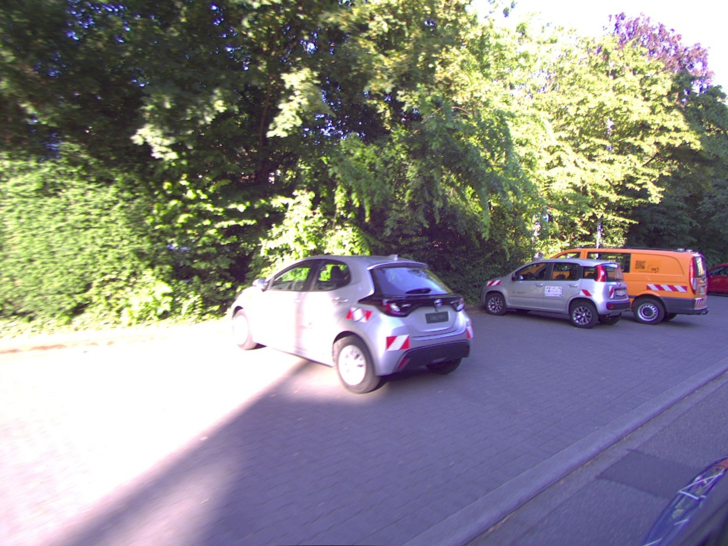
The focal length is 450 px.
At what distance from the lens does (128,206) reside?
755cm

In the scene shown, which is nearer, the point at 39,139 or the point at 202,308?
the point at 39,139

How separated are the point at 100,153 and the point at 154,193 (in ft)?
3.36

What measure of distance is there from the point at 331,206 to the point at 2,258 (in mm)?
6328

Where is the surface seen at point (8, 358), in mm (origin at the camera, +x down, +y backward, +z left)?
(1069, -5541, 4610)

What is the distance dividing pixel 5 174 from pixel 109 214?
58.4 inches

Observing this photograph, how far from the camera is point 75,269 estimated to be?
679 centimetres

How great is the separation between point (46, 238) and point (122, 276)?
48.9 inches

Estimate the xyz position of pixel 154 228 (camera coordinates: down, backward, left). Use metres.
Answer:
(-0.76, -7.67, 3.69)

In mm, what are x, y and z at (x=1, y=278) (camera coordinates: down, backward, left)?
(78, -6177, 5255)

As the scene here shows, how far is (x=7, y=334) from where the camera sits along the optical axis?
20.7 feet

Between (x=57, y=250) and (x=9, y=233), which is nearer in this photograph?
(x=9, y=233)

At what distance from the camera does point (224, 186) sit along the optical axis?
8.78 meters

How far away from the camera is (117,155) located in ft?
23.9

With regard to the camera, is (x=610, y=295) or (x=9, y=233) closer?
(x=9, y=233)

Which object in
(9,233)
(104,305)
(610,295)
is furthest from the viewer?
(610,295)

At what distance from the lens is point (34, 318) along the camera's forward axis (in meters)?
6.72

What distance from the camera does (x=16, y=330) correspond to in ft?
21.1

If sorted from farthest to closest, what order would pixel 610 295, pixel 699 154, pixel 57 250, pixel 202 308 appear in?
pixel 699 154
pixel 610 295
pixel 202 308
pixel 57 250

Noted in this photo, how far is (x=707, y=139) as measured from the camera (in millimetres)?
16451

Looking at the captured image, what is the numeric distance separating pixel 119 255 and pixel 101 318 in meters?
1.04

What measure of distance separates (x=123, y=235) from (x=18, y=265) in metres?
1.54

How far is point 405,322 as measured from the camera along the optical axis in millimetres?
4843
